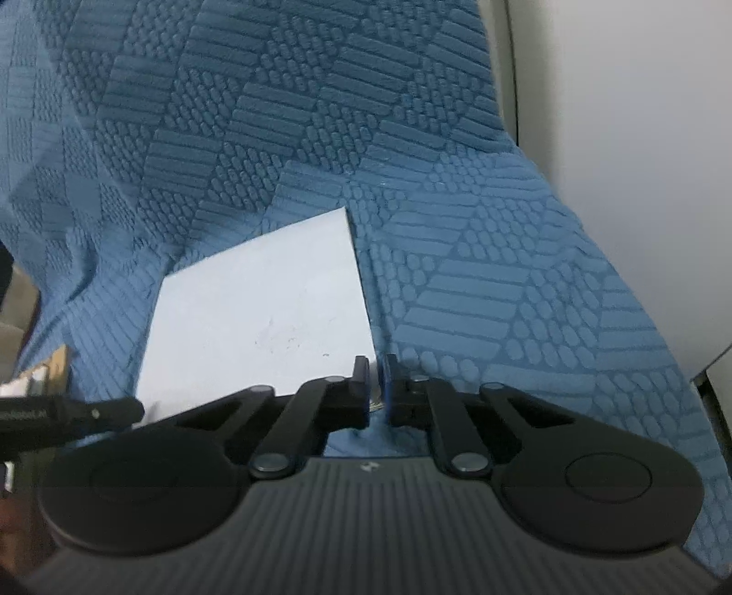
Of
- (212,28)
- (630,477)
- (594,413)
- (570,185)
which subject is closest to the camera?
(630,477)

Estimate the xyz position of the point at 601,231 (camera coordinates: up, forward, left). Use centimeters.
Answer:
(5.8, 30.4, -25.2)

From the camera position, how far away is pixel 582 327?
16.7 cm

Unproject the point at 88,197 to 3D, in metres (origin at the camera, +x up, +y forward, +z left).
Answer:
(0.108, 0.299, 0.348)

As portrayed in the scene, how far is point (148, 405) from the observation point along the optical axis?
0.207 meters

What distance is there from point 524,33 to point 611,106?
138 mm

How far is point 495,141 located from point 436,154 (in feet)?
0.192

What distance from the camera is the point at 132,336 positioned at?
10.39 inches

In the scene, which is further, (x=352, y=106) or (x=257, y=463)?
(x=352, y=106)

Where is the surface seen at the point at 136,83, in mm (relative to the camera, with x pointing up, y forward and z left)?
(172, 197, 200)

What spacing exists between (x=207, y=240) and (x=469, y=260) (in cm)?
24.6

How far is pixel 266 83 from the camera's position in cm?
23.3

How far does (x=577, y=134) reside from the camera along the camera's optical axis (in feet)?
0.920

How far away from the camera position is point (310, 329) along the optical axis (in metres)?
0.213

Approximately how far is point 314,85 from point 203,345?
22.4 centimetres

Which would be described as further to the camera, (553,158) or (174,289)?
(553,158)

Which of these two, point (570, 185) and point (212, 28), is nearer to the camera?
point (212, 28)

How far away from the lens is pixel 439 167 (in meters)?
0.285

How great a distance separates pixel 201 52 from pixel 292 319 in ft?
0.743

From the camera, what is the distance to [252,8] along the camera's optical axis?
7.20 inches

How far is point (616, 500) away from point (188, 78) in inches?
13.06

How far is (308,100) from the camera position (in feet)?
0.819

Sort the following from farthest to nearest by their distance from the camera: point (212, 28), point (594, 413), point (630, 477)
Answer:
point (212, 28), point (594, 413), point (630, 477)
